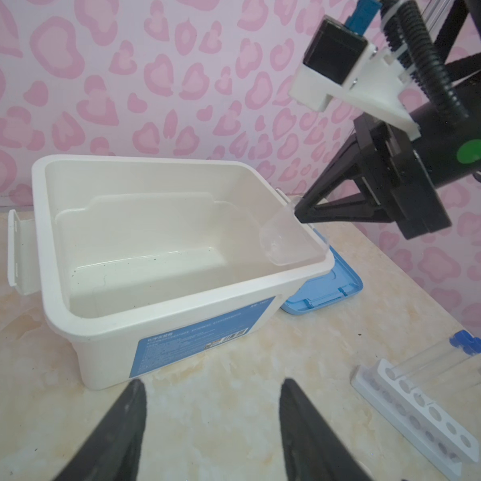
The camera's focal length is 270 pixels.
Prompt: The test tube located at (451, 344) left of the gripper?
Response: No

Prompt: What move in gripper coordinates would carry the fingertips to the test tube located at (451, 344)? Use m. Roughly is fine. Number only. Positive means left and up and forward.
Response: -0.30, -0.17, +0.18

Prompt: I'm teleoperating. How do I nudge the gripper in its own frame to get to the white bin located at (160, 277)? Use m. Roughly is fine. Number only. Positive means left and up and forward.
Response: +0.08, -0.17, +0.32

